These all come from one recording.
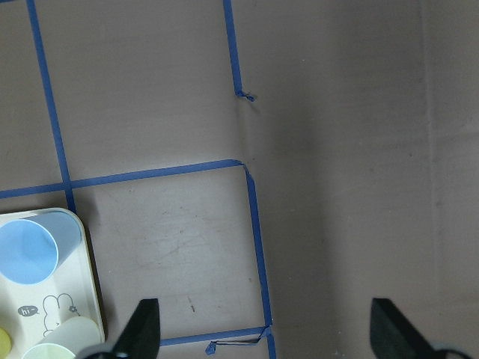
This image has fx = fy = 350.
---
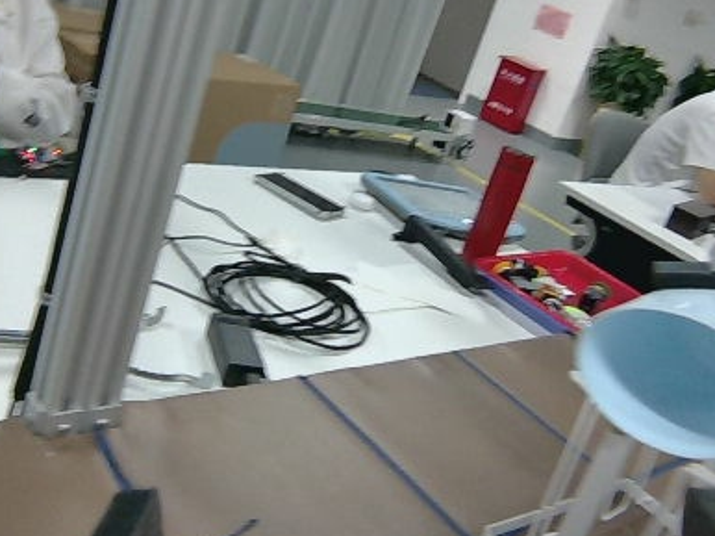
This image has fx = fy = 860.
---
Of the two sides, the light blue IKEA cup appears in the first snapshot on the left.
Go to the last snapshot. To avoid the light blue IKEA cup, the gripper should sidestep left.
